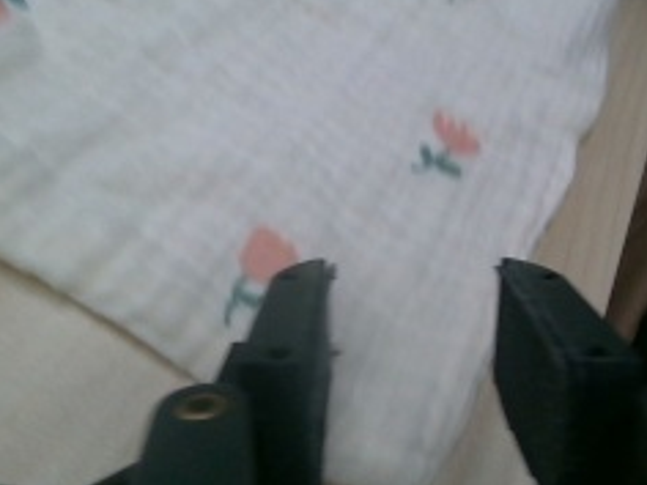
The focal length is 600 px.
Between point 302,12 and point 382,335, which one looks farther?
point 302,12

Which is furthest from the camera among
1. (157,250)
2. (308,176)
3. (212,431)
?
(308,176)

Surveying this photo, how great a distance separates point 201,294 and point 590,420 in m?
0.091

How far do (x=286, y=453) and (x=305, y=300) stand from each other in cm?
2.5

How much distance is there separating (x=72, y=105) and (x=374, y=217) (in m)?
0.081

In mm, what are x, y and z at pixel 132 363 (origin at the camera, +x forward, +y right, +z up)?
(126, -40, -25)

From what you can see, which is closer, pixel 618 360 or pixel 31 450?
pixel 618 360

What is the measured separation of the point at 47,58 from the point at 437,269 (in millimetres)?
114

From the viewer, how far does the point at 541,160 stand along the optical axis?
0.191m

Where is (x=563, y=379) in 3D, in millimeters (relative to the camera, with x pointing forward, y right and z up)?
(70, 29, -17)

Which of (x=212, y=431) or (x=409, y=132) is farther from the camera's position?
(x=409, y=132)

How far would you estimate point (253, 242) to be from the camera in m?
0.147

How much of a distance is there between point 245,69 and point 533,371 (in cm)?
12.7

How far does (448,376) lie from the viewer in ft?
0.471

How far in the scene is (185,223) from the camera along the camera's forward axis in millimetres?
145

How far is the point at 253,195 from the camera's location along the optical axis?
15.4 cm

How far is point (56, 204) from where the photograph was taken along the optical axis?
0.138 meters

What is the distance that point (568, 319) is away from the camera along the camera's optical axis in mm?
79

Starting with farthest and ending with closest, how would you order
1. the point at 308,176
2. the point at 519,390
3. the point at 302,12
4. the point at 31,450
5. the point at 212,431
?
the point at 302,12, the point at 308,176, the point at 31,450, the point at 519,390, the point at 212,431

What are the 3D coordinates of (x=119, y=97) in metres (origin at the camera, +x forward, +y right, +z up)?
(0.158, -0.052, 0.037)

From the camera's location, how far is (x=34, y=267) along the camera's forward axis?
130 millimetres

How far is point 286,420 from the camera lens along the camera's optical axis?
7.3cm
